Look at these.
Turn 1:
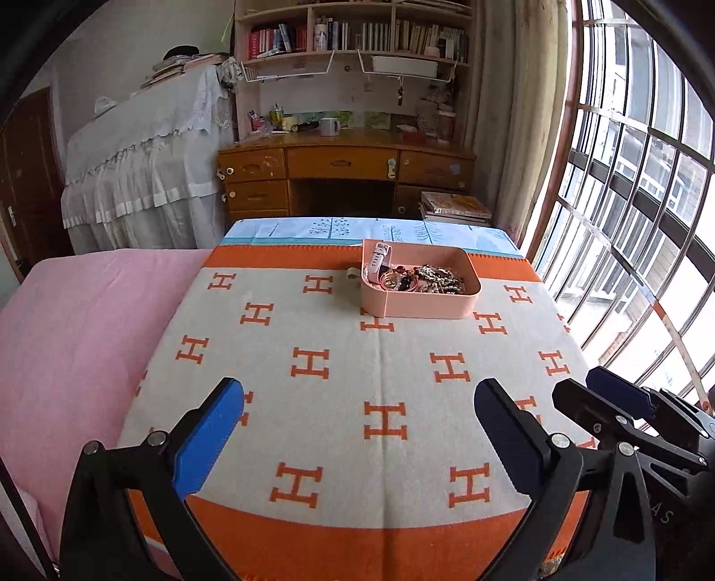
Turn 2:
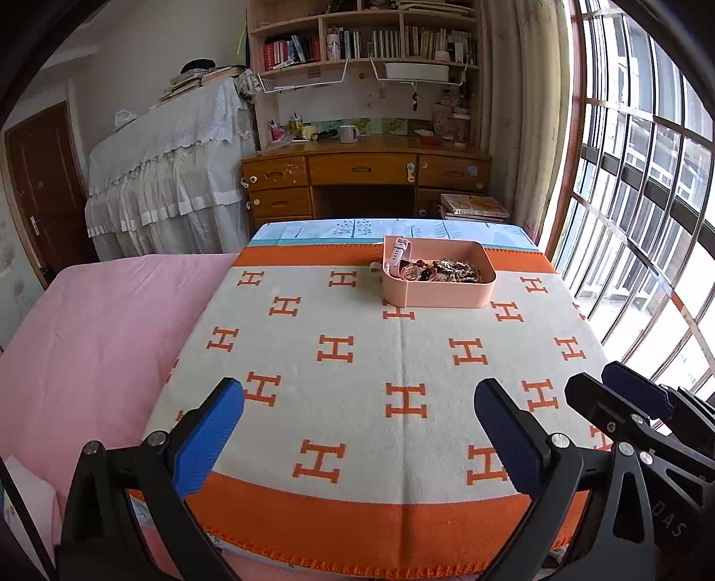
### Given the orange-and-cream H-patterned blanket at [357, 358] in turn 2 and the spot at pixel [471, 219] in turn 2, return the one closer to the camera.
orange-and-cream H-patterned blanket at [357, 358] in turn 2

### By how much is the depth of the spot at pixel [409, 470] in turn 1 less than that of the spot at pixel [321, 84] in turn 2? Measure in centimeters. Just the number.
81.2

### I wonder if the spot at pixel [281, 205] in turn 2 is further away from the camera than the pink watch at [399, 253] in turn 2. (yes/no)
Yes.

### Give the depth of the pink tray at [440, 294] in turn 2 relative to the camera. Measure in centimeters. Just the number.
38.2

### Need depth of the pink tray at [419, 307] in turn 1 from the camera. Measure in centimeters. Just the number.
37.2

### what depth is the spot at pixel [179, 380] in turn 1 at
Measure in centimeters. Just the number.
29.4

